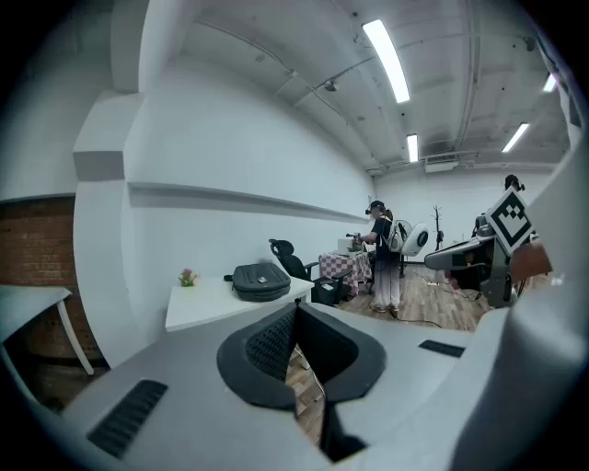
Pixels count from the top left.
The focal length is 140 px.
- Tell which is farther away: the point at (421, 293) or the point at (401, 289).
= point at (401, 289)
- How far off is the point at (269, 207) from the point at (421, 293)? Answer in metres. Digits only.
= 2.87
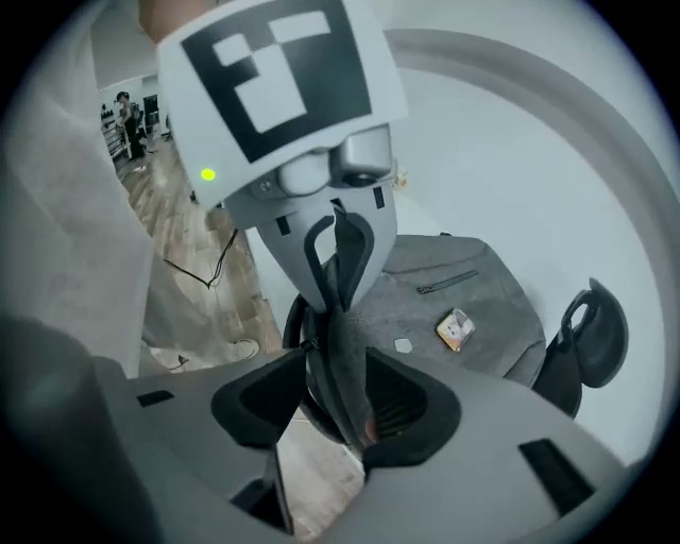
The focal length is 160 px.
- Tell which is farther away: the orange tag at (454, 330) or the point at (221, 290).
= point at (221, 290)
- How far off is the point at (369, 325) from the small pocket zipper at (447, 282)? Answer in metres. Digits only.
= 0.17
